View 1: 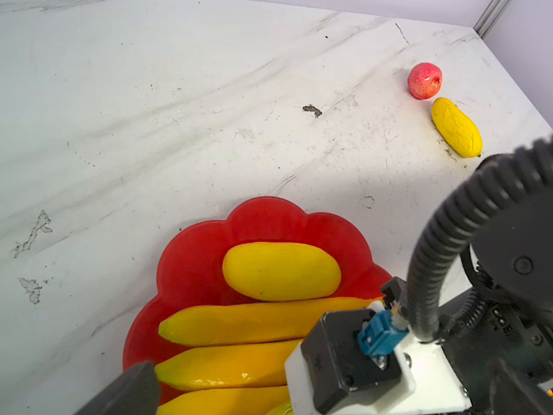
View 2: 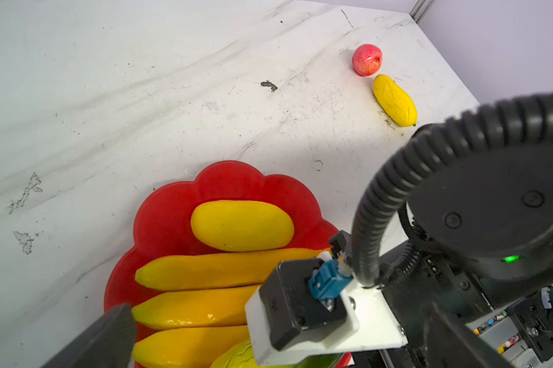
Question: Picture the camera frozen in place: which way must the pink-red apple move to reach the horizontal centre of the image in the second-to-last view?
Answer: Left.

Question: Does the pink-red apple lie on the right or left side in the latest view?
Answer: Right.

